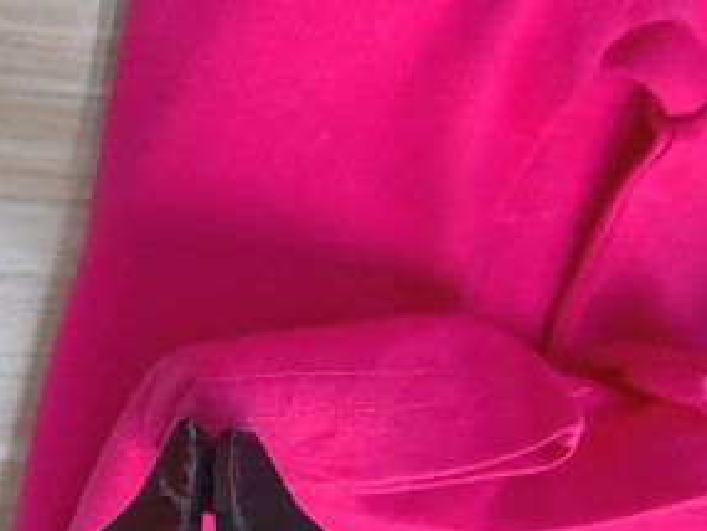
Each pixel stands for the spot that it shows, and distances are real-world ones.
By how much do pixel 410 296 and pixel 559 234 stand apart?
0.040 m

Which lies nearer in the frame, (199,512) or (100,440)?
(199,512)

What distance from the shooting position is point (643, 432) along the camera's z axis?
0.233 metres

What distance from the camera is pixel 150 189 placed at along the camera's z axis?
0.186 metres

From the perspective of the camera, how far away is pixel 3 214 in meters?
0.183

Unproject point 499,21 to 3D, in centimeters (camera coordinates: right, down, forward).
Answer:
(2.8, -4.8, 19.9)

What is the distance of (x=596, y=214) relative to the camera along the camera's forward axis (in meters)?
0.236

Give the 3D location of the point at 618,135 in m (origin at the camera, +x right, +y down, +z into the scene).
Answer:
(0.059, -0.029, 0.229)

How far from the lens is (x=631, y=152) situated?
0.232 meters

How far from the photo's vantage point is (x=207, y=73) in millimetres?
182

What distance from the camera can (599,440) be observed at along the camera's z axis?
23.1cm

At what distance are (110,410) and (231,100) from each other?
6.9cm

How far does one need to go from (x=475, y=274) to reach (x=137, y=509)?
13.7 centimetres

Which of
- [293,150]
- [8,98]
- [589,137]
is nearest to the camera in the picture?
[8,98]

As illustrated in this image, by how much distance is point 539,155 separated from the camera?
221 mm

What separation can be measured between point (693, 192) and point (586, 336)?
0.137 feet

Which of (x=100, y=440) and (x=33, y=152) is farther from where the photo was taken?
(x=100, y=440)

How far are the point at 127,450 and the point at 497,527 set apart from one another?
86mm

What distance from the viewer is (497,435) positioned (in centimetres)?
19.1

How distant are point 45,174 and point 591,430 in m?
0.136

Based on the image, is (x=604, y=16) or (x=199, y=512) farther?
(x=604, y=16)

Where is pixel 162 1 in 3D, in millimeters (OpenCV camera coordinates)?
(-35, -48, 176)

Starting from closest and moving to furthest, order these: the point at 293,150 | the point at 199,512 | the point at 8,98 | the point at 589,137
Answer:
the point at 199,512
the point at 8,98
the point at 293,150
the point at 589,137
